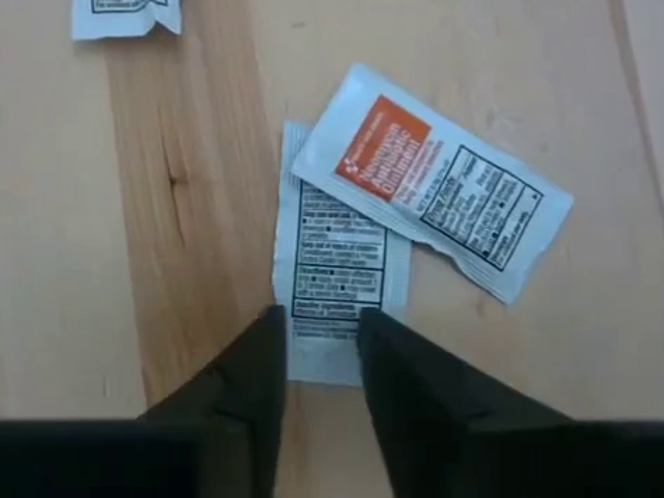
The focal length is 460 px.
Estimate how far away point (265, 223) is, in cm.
8.1
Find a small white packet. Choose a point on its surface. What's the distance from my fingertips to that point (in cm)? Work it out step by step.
Where the fingertips would meet: at (326, 324), depth ≈ 10.9 cm
Small white packet: at (109, 14), depth ≈ 8.5 cm
Ahead = object depth − fingertip depth = 8.5 − 10.9 = -2.4 cm
Right of the fingertips ≈ -4.3 cm
Down from the fingertips ≈ -6.2 cm
Straight-line distance = √(ahead² + right² + down²) = √((-2.4)² + (-4.3)² + (-6.2)²) = 7.9 cm
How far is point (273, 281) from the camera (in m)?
0.083
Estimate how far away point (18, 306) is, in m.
0.080
